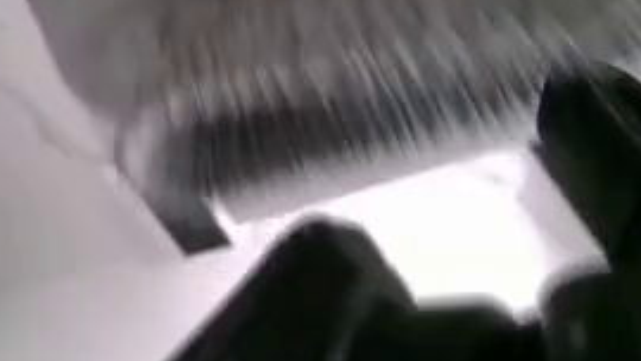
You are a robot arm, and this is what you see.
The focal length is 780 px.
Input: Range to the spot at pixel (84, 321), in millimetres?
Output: about 878 millimetres
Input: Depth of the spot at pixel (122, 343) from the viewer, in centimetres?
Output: about 91.3 centimetres
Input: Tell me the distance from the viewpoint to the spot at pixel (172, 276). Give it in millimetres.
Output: about 985 millimetres
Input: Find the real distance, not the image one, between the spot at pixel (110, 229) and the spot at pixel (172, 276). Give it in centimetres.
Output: about 10.8 centimetres
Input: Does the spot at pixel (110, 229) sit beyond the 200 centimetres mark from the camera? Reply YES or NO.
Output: NO
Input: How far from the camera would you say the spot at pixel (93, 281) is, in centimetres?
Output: about 89.7 centimetres
